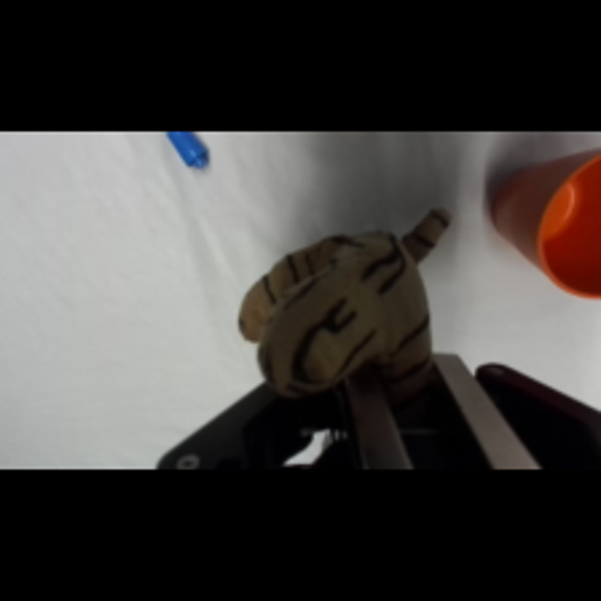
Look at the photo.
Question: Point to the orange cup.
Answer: (564,215)

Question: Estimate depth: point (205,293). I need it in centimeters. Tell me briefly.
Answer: It's about 28.6 cm away.

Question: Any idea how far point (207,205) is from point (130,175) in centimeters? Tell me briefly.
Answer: Somewhere around 6.3 cm.

